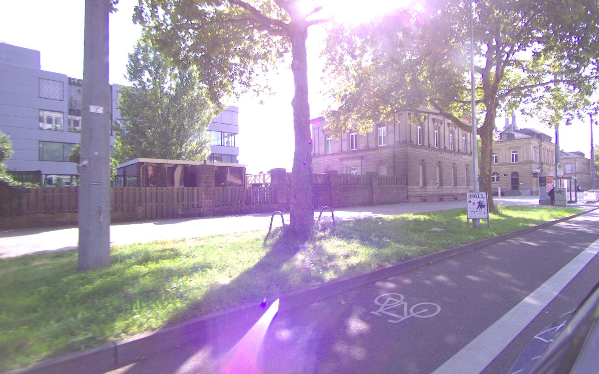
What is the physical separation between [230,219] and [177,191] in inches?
123

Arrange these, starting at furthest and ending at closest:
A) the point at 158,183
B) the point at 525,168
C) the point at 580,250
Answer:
the point at 525,168, the point at 158,183, the point at 580,250

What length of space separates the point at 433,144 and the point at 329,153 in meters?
10.9

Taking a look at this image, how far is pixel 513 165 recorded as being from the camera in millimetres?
58299

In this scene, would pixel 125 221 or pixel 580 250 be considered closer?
pixel 580 250

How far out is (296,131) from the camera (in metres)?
8.73

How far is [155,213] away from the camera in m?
14.2

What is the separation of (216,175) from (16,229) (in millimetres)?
8662

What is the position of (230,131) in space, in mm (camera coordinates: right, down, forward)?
(-11487, -8898, 54675)

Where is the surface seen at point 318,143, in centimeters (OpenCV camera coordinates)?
(276, -460, 3711)

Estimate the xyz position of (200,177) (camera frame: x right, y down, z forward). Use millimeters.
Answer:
(-4814, -292, 15619)

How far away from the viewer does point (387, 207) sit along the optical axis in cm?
2154

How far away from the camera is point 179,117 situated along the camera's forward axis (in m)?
24.8

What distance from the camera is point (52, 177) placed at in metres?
39.5

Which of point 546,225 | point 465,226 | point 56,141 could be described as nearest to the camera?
point 465,226

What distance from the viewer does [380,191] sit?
2523 centimetres

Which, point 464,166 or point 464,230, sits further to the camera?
point 464,166

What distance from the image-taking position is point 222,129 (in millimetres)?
53731

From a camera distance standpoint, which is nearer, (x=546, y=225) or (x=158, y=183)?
(x=546, y=225)

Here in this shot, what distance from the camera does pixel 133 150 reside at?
25.3 metres

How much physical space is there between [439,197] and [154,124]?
27656 millimetres

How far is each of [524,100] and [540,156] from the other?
156 ft

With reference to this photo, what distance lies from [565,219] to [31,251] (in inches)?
776
